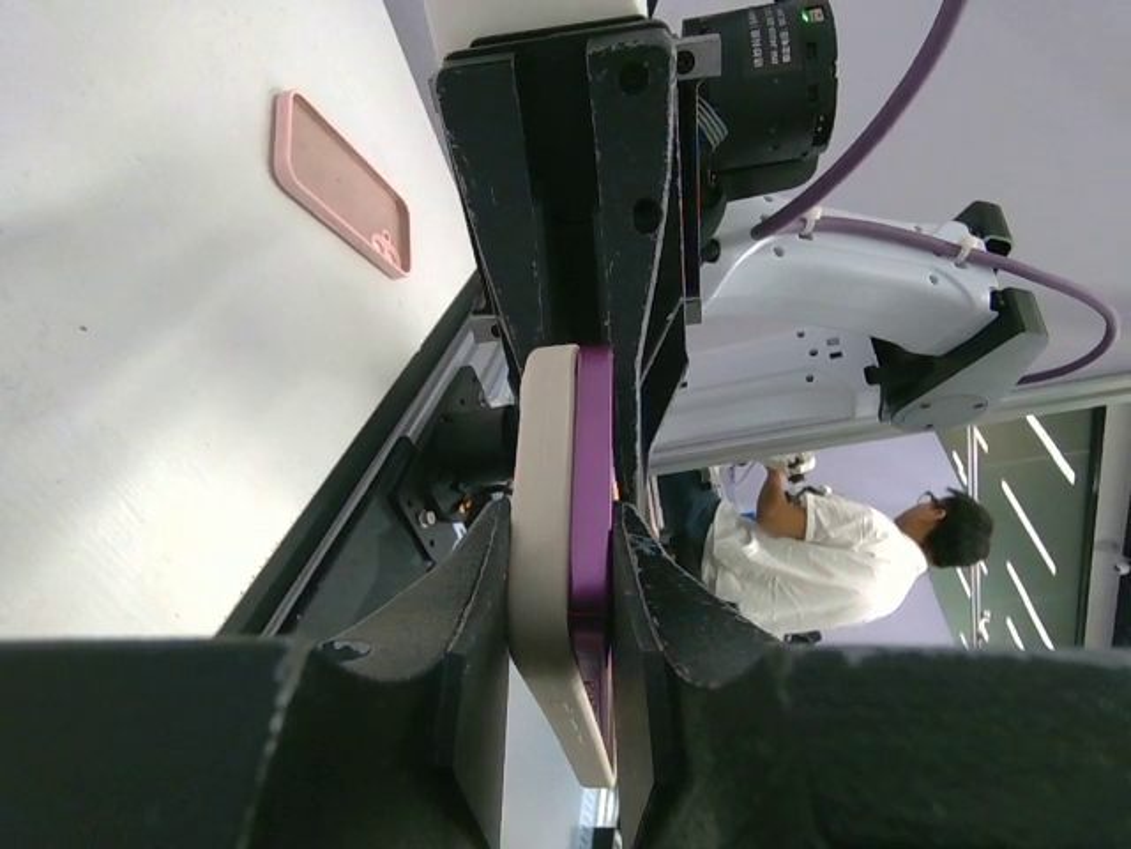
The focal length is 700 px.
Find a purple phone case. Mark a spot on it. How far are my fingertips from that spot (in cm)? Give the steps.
Where the fingertips would meet: pixel (561, 515), depth ≈ 14.9 cm
Purple phone case: pixel (591, 512), depth ≈ 13.1 cm
Ahead = object depth − fingertip depth = 13.1 − 14.9 = -1.8 cm
Right of the fingertips ≈ 0.6 cm
Down from the fingertips ≈ -0.3 cm
Straight-line distance = √(ahead² + right² + down²) = √((-1.8)² + 0.6² + (-0.3)²) = 1.9 cm
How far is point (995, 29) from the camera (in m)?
0.580
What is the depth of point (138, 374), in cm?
31.7
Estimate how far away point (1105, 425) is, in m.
3.364
